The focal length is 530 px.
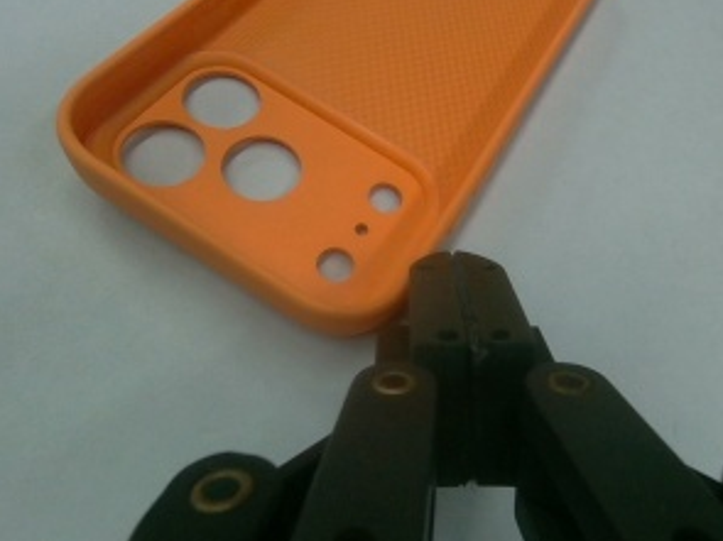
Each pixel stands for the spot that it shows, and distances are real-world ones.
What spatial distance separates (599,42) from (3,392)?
0.555 feet

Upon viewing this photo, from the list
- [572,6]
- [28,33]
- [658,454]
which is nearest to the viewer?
[658,454]

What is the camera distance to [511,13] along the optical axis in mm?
144

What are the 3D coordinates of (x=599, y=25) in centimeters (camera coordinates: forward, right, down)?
(15.5, 7.2, -7.4)

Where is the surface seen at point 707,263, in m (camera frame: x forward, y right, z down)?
(0.128, 0.088, -0.002)

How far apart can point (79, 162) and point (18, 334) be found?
35 millimetres

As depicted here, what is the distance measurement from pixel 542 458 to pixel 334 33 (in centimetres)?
10.9

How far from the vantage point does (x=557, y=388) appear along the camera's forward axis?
0.210 ft

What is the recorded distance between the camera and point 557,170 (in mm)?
132

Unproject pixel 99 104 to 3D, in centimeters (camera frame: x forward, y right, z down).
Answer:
(10.7, -5.1, -3.3)

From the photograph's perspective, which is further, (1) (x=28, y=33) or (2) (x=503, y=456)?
(1) (x=28, y=33)

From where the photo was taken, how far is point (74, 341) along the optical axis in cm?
10.3

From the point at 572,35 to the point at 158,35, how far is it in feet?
0.37

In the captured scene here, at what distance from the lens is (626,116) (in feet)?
0.47

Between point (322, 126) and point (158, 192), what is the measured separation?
0.04 metres

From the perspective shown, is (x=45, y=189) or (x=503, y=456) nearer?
(x=503, y=456)

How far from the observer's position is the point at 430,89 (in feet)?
0.40

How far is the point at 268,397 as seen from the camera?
0.341 feet

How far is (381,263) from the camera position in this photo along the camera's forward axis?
0.326ft

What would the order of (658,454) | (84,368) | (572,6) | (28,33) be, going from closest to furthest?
1. (658,454)
2. (84,368)
3. (28,33)
4. (572,6)

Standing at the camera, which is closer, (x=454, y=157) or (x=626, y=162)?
(x=454, y=157)

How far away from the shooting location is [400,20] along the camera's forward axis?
136 mm

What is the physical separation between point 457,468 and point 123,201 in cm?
7.8
